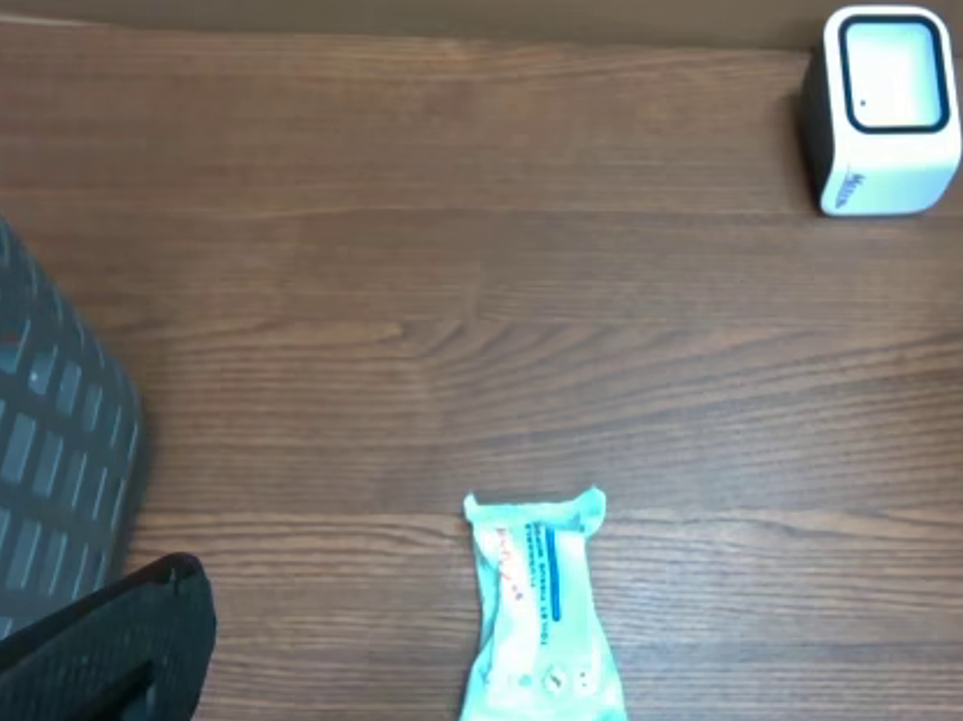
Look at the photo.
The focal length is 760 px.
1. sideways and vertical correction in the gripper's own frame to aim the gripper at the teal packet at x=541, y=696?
2.6 centimetres to the left, 24.9 centimetres down
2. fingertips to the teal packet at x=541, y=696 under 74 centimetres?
yes
